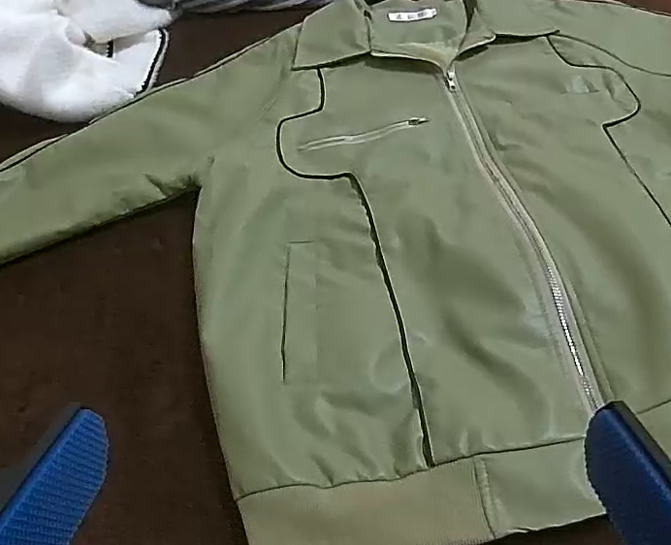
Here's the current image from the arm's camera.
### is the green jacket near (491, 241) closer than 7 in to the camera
no

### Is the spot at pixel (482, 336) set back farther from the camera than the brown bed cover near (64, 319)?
no

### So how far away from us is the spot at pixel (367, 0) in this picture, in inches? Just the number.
29.1

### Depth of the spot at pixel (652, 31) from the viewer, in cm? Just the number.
61.2

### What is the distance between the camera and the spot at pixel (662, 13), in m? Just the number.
0.651

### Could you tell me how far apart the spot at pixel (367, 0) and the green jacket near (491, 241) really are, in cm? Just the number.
46.1

